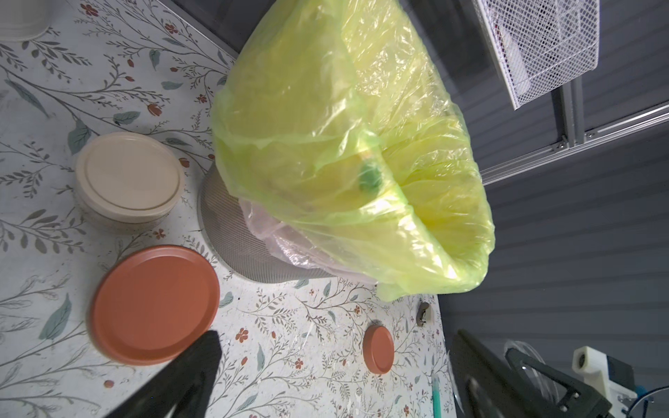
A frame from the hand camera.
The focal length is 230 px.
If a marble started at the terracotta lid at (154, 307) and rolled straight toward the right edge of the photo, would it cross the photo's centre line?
yes

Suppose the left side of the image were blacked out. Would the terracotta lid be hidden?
yes

